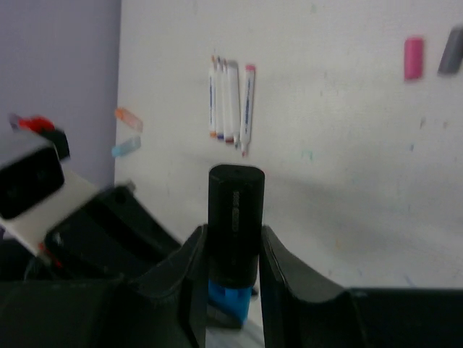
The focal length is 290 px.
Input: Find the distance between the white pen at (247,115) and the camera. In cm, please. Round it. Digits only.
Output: 35
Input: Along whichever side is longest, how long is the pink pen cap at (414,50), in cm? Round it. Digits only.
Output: 3
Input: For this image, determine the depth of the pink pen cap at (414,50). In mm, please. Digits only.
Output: 218
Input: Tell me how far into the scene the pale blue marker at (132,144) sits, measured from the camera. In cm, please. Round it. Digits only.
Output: 59
